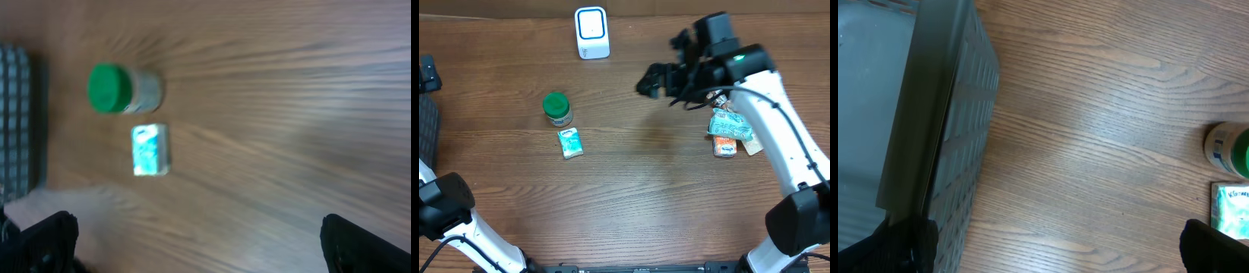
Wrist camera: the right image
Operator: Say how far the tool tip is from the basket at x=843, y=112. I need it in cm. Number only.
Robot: 39.6
